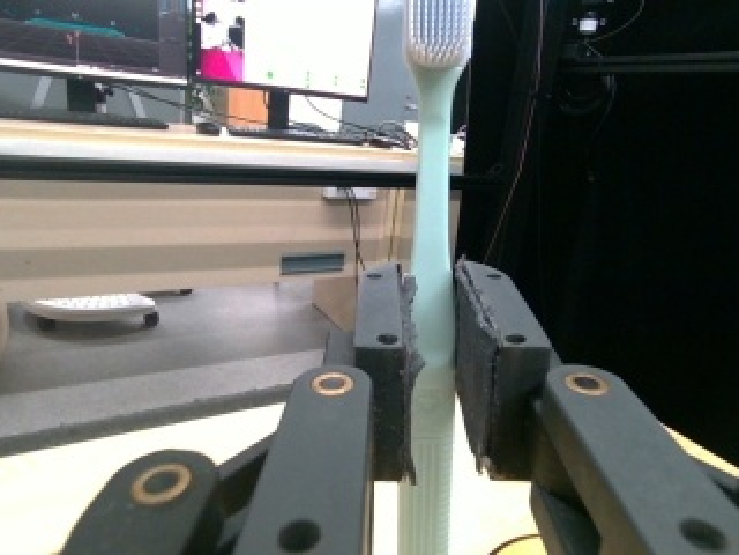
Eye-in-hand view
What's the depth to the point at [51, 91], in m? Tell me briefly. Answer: Somewhere near 1.55 m.
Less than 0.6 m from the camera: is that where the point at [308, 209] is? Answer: no
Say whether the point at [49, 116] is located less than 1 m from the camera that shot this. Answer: no
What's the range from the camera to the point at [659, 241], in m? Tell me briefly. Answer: Roughly 1.21 m.
